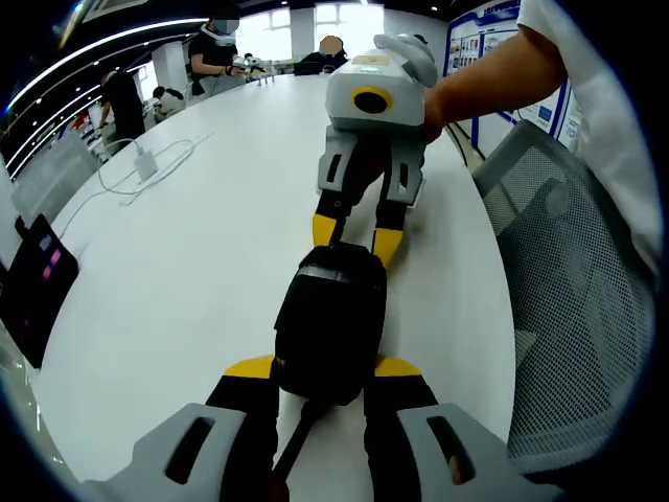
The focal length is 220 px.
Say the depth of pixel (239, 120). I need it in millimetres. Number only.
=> 500
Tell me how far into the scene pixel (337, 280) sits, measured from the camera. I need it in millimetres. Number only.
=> 83
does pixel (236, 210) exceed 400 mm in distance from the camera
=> No.
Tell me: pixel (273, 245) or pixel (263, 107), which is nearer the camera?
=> pixel (273, 245)
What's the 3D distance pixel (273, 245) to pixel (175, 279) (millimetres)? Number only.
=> 113
